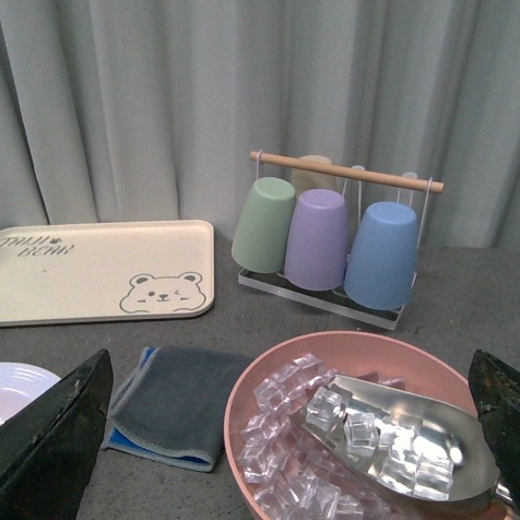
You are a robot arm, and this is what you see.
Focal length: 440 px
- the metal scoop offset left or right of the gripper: 0.136 m right
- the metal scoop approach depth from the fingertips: 0.130 m
